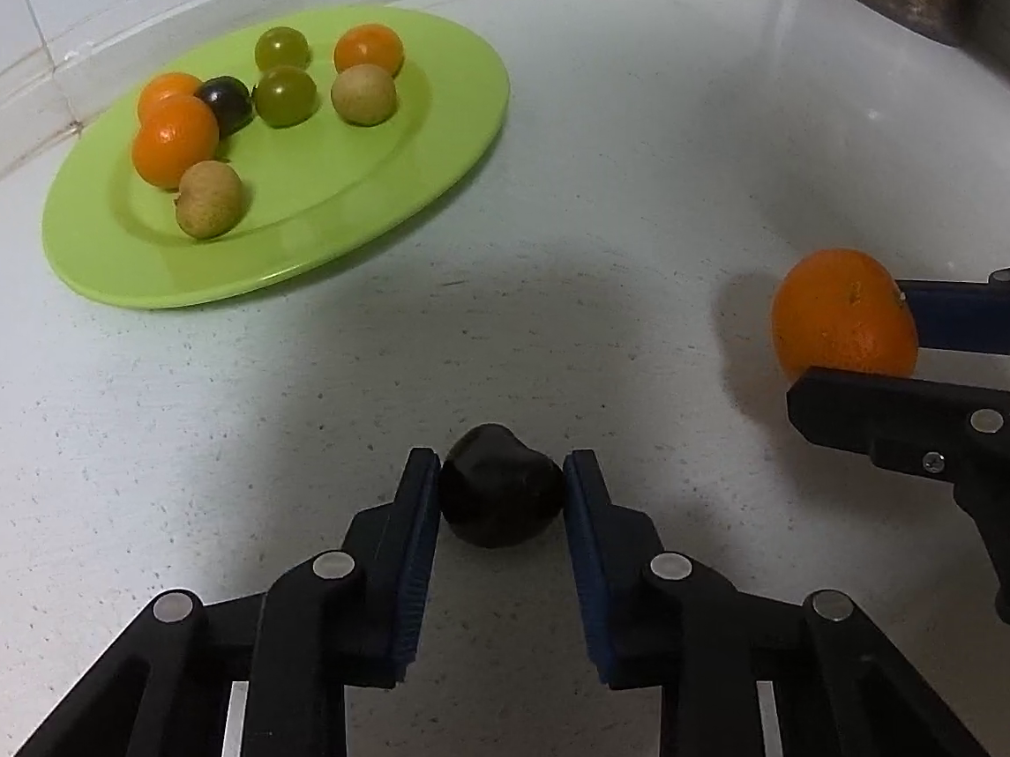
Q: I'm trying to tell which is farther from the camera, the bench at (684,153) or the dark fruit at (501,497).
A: The bench, by depth.
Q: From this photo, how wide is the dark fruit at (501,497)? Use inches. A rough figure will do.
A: Somewhere near 1 in.
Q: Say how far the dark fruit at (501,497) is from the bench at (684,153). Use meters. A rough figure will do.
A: Just about 0.17 m.
